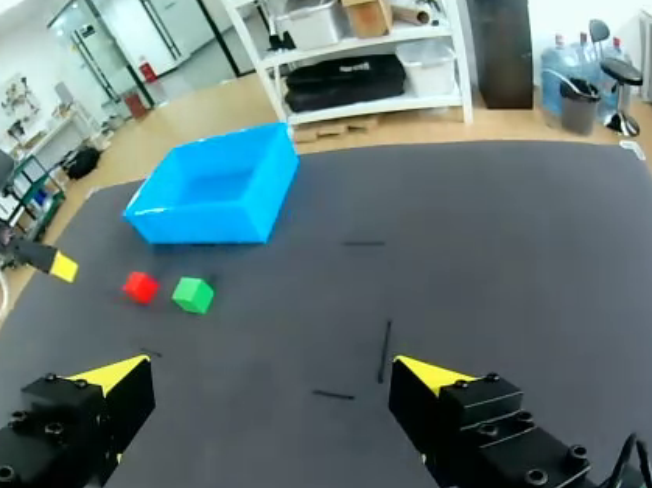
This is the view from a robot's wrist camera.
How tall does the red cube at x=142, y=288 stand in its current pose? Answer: 2.6 centimeters.
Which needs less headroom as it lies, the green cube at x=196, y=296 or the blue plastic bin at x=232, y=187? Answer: The green cube.
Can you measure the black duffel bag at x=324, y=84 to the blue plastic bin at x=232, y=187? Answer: 154.6 centimeters.
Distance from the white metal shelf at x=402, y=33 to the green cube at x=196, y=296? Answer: 156.4 centimeters.
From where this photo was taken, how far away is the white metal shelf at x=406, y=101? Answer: 159.1 centimeters.
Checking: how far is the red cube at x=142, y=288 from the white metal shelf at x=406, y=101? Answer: 170.1 centimeters.
